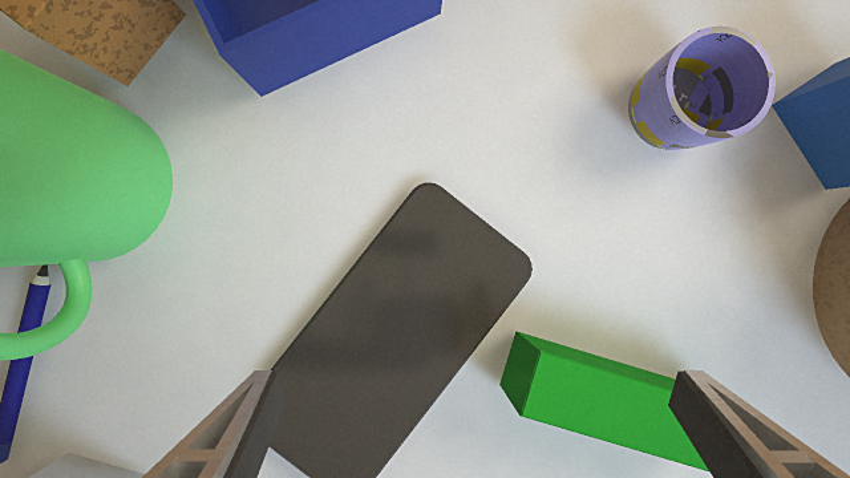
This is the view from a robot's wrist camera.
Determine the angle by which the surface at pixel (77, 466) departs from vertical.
About 0 deg
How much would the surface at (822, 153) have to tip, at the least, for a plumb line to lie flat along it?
About 0 deg
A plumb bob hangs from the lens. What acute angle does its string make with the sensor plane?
About 88 deg
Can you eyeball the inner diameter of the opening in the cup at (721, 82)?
About 0.046 m
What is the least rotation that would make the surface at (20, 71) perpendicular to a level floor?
About 2 deg
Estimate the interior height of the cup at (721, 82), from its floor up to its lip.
About 0.036 m
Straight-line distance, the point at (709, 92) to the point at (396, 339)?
About 0.214 m
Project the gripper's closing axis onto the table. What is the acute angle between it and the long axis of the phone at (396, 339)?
About 52 deg
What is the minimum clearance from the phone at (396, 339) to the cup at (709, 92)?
About 0.090 m
